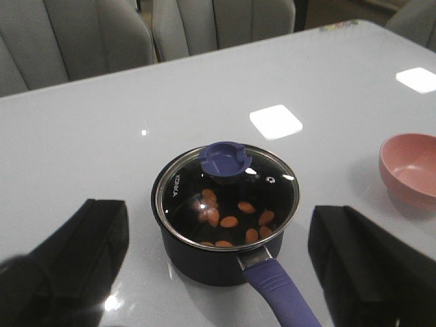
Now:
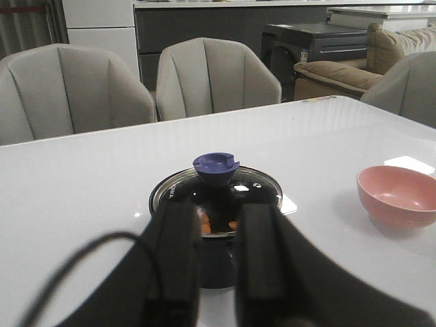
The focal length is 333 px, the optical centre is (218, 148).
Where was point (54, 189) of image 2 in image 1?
[49, 156]
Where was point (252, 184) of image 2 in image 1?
[265, 177]
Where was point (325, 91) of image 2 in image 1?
[344, 4]
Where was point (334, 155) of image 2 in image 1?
[354, 108]
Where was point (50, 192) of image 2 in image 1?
[45, 161]
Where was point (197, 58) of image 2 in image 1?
out of view
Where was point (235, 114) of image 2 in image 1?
[243, 51]
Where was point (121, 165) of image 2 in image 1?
[119, 123]
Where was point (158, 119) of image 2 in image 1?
[157, 52]
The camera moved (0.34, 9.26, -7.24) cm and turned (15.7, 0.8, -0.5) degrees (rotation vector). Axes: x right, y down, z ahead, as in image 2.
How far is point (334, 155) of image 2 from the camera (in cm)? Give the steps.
Same point in image 1: (354, 108)
Lens distortion: small
Without the rotation = (354, 108) rotated by (-15.7, -0.8, 0.5) degrees = (349, 201)
Parallax in y = 201 - 155 = 46 px
Pixels from centre = 201 - 148 = 53 px
Depth = (focal length × move down - pixels from centre × move ahead) / parallax = (333 × 9.26 - 53 × (-7.24)) / 46 = (3083.58 - (-383.72)) / 46 = 3467.3 / 46 = 75.4 cm
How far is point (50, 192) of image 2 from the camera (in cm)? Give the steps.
Same point in image 1: (45, 161)
Lens distortion: small
Without the rotation = (45, 161) rotated by (-15.7, -0.8, 0.5) degrees = (30, 255)
Parallax in y = 255 - 192 = 63 px
Pixels from centre = 255 - 148 = 107 px
Depth = (focal length × move down - pixels from centre × move ahead) / parallax = (333 × 9.26 - 107 × (-7.24)) / 63 = (3083.58 - (-774.68)) / 63 = 3858.26 / 63 = 61.2 cm
